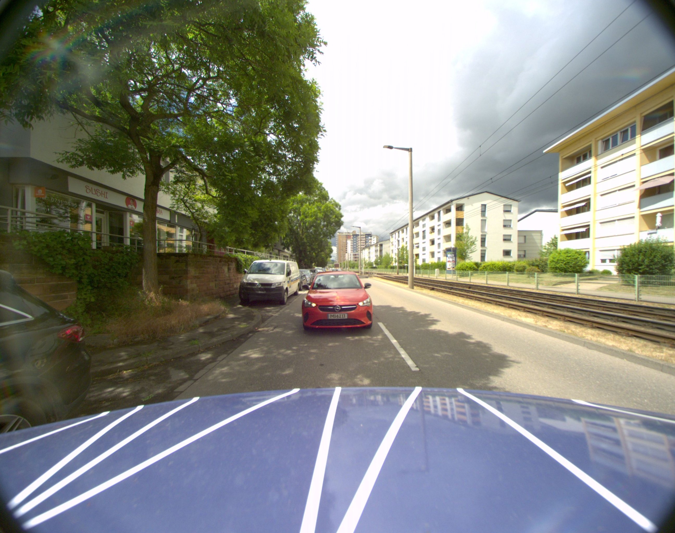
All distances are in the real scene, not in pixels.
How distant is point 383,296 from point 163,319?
9.89 meters

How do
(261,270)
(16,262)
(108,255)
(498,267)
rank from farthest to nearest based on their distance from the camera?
1. (498,267)
2. (261,270)
3. (108,255)
4. (16,262)

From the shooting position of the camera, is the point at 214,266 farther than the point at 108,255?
Yes

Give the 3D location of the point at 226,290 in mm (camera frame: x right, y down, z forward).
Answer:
(-4951, 943, 10431)

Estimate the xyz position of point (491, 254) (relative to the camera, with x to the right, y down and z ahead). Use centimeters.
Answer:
(2762, -257, 4283)

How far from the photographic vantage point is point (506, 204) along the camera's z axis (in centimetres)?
4291

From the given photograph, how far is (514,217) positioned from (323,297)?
164 ft

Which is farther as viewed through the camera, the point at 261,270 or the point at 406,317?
the point at 261,270

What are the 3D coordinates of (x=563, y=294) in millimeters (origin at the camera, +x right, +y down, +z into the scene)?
(12672, 1437, 13351)

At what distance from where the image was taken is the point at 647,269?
41.9 feet

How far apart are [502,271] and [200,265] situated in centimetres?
3250

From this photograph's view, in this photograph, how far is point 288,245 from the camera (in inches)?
1404

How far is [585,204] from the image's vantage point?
23.6 meters

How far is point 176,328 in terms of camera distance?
5.04m

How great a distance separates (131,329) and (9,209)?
5.94 meters

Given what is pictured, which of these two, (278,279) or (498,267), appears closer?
(278,279)

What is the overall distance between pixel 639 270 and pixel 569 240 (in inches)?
611

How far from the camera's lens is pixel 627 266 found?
13.4 metres

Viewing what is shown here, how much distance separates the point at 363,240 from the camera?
4795 centimetres

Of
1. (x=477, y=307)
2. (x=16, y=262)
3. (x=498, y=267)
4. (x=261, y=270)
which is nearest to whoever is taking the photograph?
(x=16, y=262)

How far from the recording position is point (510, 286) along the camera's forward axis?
17.8 metres

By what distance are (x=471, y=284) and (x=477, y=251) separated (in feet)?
82.1

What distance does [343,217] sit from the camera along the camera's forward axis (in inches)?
1260
